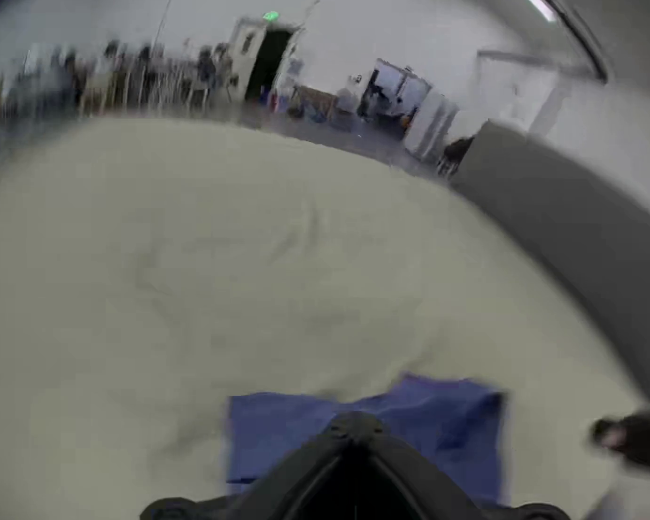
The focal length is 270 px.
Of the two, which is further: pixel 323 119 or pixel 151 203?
pixel 323 119

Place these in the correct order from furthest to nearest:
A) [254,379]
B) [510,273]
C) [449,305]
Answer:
[510,273] > [449,305] > [254,379]

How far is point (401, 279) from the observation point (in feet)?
1.505

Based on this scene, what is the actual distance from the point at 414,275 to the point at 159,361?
430mm

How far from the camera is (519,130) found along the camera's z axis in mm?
980

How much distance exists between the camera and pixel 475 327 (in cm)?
39.7

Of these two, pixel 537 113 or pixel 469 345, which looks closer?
pixel 469 345

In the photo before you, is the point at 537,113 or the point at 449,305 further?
the point at 537,113

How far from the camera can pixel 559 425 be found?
24.1cm

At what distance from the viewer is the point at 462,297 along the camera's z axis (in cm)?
46.9

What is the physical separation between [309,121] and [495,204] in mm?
5781

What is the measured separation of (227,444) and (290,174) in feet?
2.264

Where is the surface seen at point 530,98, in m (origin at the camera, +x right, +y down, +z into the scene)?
(5.787, -5.187, 5.488)

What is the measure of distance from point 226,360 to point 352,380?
0.135 meters

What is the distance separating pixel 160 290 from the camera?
11.80 inches

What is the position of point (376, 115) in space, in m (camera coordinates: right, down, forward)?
(1.383, -4.352, 7.218)

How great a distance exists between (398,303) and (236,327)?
243mm

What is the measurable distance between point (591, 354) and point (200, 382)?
86.4 cm

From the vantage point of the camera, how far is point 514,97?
19.926 feet

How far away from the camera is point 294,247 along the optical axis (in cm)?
44.9

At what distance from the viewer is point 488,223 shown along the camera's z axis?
1.045m

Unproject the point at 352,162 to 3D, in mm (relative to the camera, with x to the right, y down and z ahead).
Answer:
(108, -414, 1082)

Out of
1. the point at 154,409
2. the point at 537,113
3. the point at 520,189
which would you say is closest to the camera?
the point at 154,409
